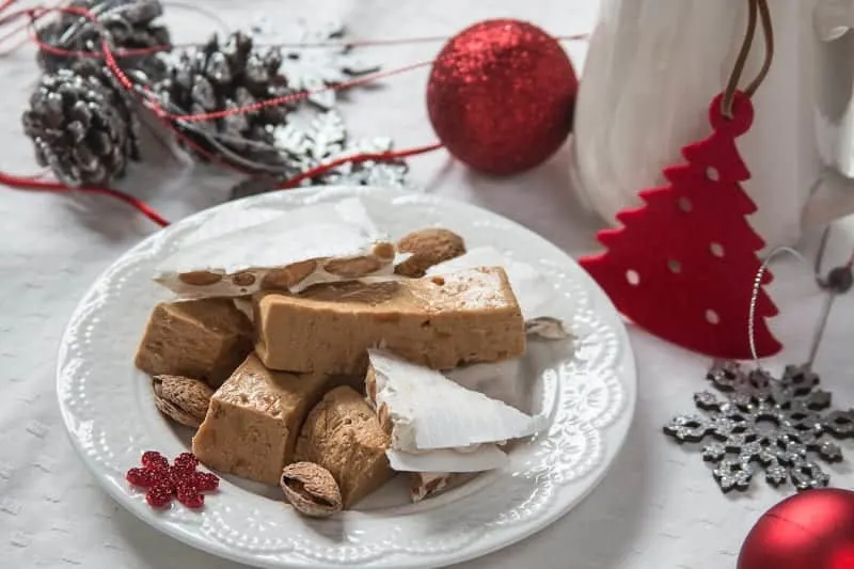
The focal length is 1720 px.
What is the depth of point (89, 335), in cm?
71.6
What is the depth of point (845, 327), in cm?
78.1
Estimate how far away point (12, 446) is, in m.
0.708
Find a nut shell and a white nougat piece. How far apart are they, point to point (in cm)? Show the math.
Nut shell: at (428, 250), depth ≈ 75.0 cm
White nougat piece: at (277, 251), depth ≈ 70.0 cm
Offset across the image ≈ 6.2 cm
Depth offset = 75.0 - 70.0 = 5.0 cm
Distance = √(offset across the image² + depth offset²) = √(6.2² + 5.0²) = 8.0 cm
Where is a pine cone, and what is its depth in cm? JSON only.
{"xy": [226, 92], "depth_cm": 85.4}
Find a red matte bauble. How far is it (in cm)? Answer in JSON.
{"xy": [502, 96], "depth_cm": 82.0}
